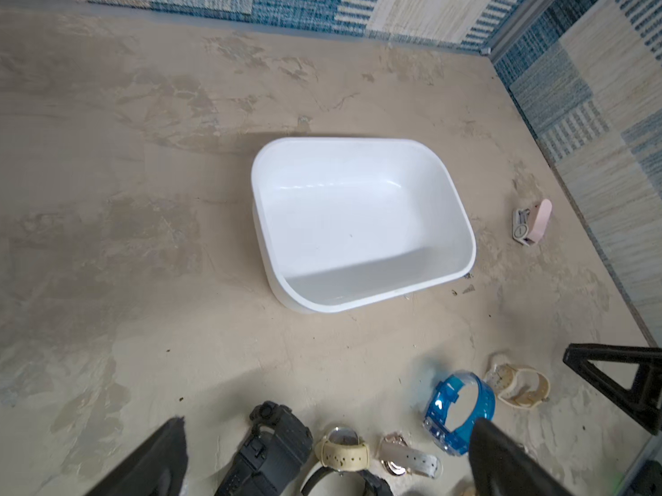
On the wrist cam picture, the blue watch at (452, 440) is away from where the fingers aim, vertically, by 176 millimeters down.
Weighing the black watch at (270, 456) against the white storage box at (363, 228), the one closer to the hand is the black watch.
The lateral shift required before the jaws line up with the blue watch at (452, 440) is 114 millimeters to the right.
To land the fingertips on the tan watch at (342, 451), translate the gripper 10 millimeters to the right, 140 millimeters down and 82 millimeters forward.
From where the picture was taken, the blue watch at (452, 440) is about 276 millimeters away.
